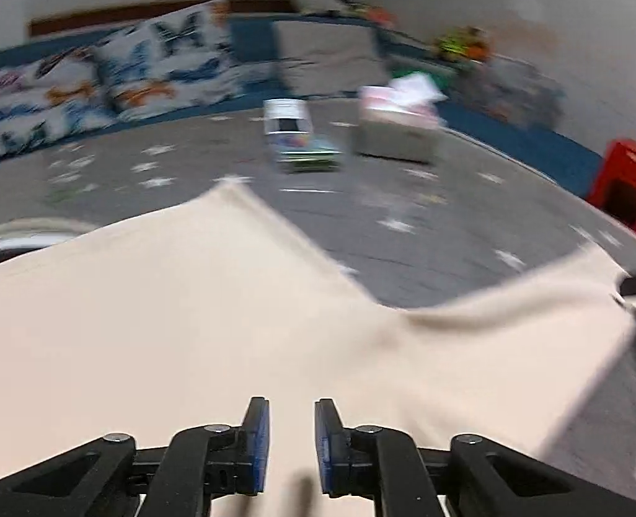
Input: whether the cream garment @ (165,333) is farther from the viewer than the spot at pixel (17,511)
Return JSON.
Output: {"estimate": true}
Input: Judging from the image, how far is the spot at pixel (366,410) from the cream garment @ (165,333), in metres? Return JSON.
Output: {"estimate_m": 0.116}
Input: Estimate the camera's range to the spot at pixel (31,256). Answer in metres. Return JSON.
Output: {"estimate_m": 0.292}
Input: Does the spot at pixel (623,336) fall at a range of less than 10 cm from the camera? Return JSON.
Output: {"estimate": false}
